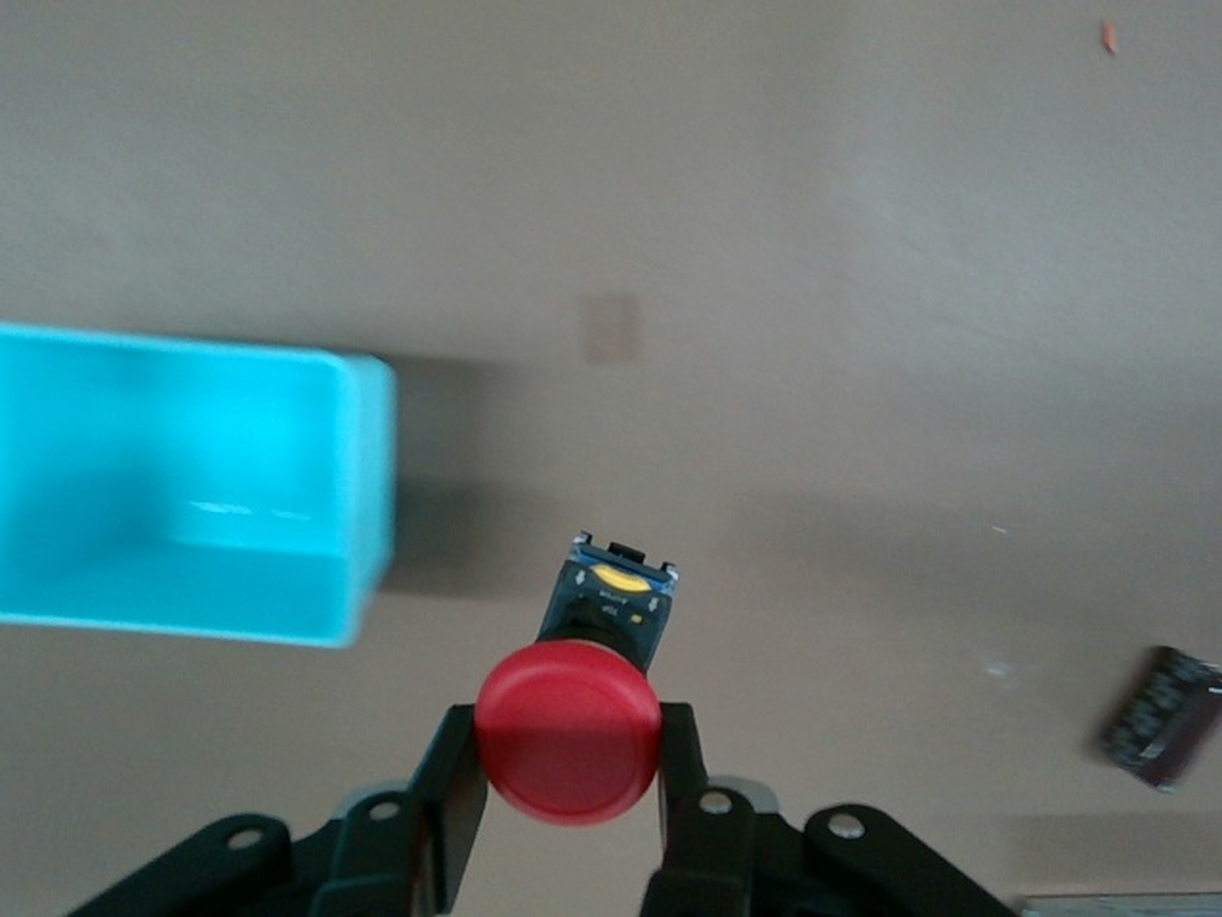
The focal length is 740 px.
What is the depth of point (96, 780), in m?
0.38
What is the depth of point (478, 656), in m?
0.36
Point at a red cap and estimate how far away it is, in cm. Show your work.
Position in the image: (566, 711)
Edges: (568, 640), (568, 824)
Apparent size = 824 − 640 = 184 px
Real size ≈ 4.0 cm
Depth = focal length × real size ÷ apparent size = 740 × 4.0 ÷ 184 = 16.1 cm
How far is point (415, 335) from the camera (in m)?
0.32
